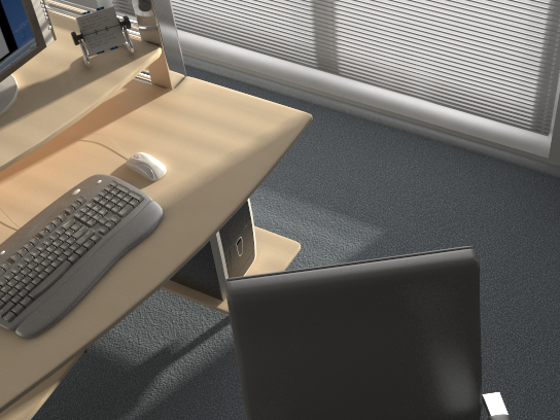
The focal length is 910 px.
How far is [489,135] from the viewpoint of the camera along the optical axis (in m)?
3.36

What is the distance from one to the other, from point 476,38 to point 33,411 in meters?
1.85

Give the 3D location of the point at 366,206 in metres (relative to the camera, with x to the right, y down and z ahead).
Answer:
(0.31, -0.01, 3.24)

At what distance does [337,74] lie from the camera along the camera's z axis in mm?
3586

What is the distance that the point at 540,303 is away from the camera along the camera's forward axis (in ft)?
9.51

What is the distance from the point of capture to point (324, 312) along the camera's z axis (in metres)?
1.75

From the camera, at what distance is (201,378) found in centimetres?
284

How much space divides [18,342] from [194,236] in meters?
0.46

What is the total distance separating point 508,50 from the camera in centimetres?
309

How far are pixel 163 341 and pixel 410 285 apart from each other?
54.3 inches

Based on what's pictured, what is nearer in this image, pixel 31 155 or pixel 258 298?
pixel 258 298

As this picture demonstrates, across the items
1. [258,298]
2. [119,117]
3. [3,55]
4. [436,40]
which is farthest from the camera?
[436,40]

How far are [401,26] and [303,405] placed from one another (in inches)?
70.4

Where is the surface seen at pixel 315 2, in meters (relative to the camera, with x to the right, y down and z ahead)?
(0.13, -0.78, 3.38)

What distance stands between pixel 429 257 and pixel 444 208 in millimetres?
1498

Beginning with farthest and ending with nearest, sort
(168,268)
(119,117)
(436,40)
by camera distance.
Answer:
(436,40) → (119,117) → (168,268)

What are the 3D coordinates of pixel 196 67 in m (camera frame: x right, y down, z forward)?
(-0.35, -0.60, 3.85)

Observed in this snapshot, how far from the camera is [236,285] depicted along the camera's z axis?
68.4 inches

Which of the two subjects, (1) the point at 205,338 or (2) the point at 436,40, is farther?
(2) the point at 436,40

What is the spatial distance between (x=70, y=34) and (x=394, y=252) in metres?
1.27

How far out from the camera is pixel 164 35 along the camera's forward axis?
250 centimetres

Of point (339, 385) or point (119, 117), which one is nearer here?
point (339, 385)

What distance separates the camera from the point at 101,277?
2.18 meters
